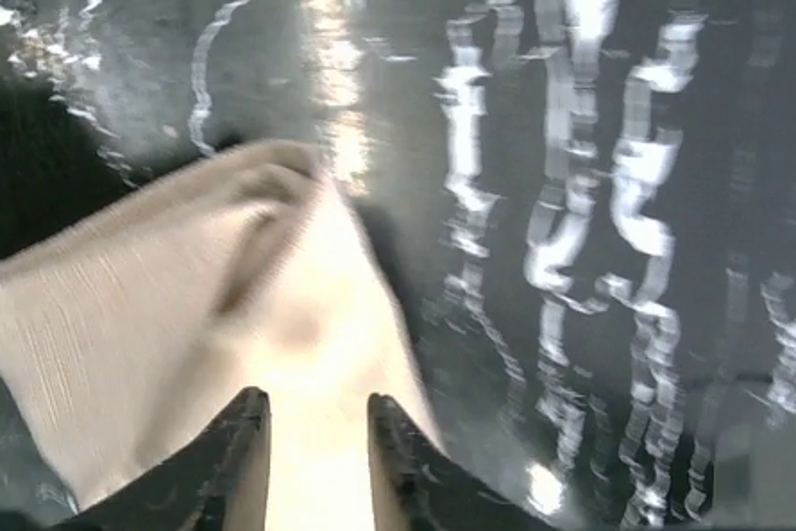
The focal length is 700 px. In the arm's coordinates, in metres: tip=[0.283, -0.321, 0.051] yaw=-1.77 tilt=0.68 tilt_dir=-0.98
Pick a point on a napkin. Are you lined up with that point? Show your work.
Napkin: pixel (177, 303)
Where the gripper would land, going straight down: (298, 385)
Error right in the image ≈ -0.025 m
Error up in the image ≈ 0.023 m
Image right, in the arm's axes = (cos(yaw), sin(yaw)) = (cos(-1.77), sin(-1.77)) = (-0.198, -0.980)
Image up, in the arm's axes = (-sin(yaw), cos(yaw)) = (0.980, -0.198)
Move = error right × image right + error up × image up = -0.025 × (-0.198, -0.980) + 0.023 × (0.980, -0.198) = (0.027, 0.020) m
Goal = tip + move = (0.283, -0.321) + (0.027, 0.020) = (0.310, -0.301) m
Length of the move = √(0.027² + 0.020²) = 0.034 m
Lined up (within 0.02 m)? 0.034 ≥ 0.02, so no
